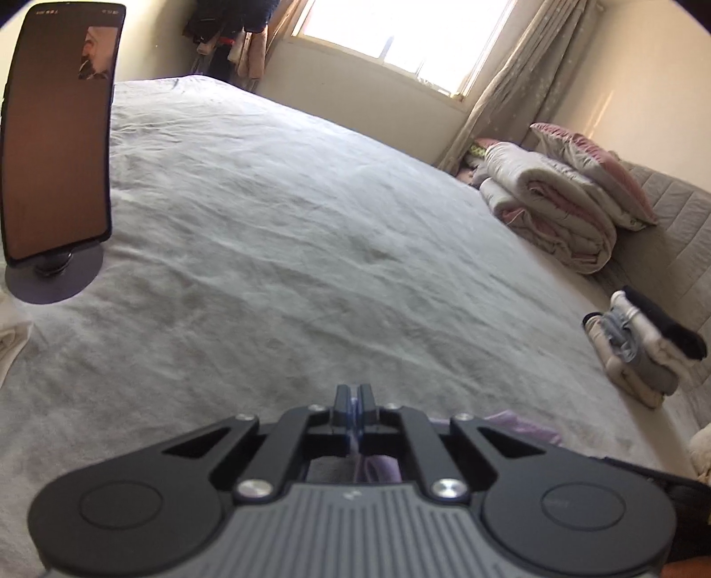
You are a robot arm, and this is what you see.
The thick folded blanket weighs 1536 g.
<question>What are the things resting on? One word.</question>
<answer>Bed</answer>
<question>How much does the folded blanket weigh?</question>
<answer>The folded blanket weighs 1536 g.</answer>
<question>Please tell me the depth of the pillow at pixel (601, 164) as seen from the camera. Answer in cm. Roughly is fine.</question>
<answer>81 centimetres</answer>
<question>From the camera's point of view, how much farther is the surface at (448, 71) than the surface at (198, 333)? Answer in cm. Roughly is fine.</question>
<answer>180 centimetres</answer>
<question>Say how far the pillow at pixel (601, 164) is from the surface at (547, 320). Answer in cm. Roughly is fine.</question>
<answer>82 centimetres</answer>
<question>Find the depth of the surface at (429, 63). Answer in cm. Roughly is fine.</question>
<answer>196 centimetres</answer>
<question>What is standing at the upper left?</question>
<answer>It is a smartphone on a stand.</answer>
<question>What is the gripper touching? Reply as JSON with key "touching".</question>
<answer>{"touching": "lavender cloth"}</answer>
